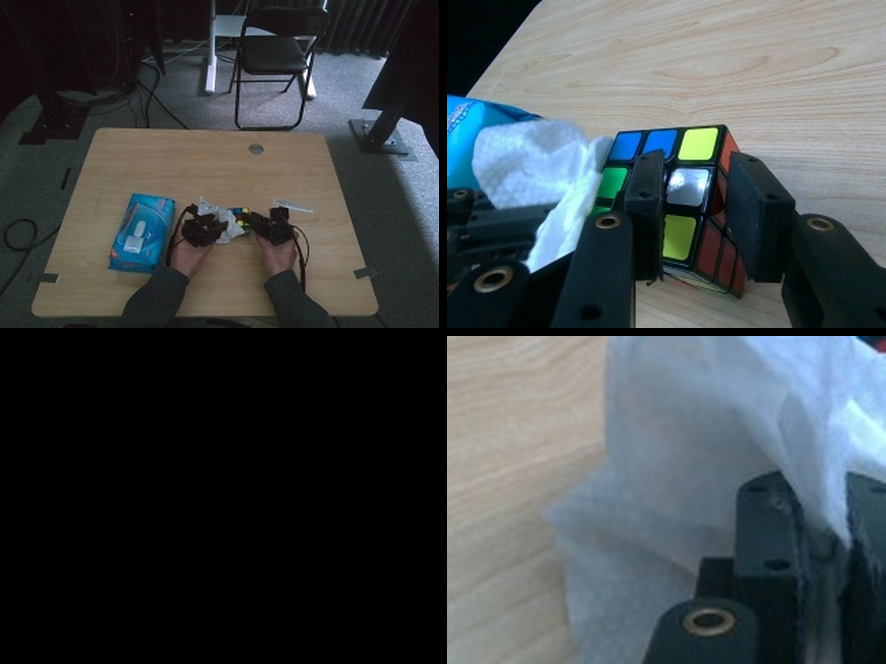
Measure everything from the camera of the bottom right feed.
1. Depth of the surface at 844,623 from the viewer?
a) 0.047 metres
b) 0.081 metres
b
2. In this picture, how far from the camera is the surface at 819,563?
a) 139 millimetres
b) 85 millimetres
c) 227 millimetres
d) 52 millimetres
b
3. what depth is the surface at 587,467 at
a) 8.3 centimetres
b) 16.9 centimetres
b
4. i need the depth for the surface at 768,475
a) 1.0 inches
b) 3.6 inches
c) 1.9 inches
b
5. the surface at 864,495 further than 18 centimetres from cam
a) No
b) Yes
a
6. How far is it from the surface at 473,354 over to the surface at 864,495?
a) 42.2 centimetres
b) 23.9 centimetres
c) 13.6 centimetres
c
